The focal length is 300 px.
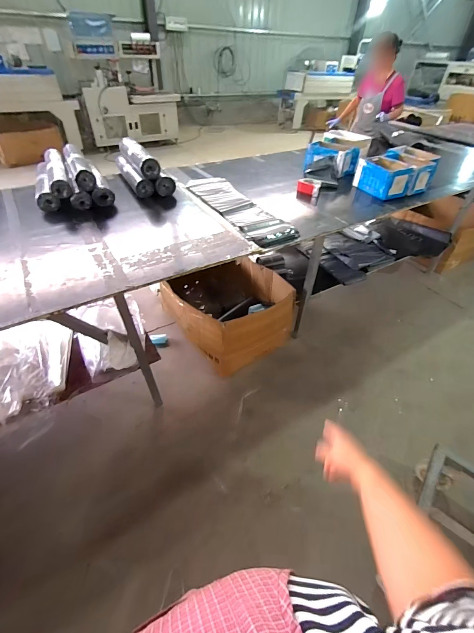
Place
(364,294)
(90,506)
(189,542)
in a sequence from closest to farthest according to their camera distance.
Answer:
(189,542) < (90,506) < (364,294)

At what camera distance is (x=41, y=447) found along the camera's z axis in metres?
1.48

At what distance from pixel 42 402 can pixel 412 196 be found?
2.29 meters

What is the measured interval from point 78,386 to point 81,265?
602 mm

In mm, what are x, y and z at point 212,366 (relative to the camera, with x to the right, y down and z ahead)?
(-133, 276, 1675)

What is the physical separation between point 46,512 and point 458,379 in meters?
2.37

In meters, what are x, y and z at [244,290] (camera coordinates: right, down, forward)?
(0.052, -0.180, 2.130)

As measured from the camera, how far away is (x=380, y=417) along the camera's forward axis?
5.637 feet

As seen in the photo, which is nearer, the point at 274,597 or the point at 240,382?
the point at 274,597

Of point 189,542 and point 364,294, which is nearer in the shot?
point 189,542

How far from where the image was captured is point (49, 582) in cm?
124.4

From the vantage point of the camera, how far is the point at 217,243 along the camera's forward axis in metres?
1.26

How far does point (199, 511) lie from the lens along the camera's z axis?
130.1cm

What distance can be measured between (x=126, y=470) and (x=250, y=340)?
909 millimetres

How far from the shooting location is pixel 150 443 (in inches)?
61.65

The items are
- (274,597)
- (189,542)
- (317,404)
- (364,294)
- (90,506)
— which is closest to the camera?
(274,597)

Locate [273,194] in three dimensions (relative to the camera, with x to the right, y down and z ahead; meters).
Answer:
(0.225, -0.749, 1.857)

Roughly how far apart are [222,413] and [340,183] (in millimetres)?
1644

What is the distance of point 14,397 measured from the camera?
3.864 ft

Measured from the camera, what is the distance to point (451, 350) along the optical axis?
1917 mm

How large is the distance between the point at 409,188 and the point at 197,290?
1515mm

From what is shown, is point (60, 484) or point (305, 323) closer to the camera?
point (60, 484)

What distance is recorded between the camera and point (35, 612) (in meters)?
1.20
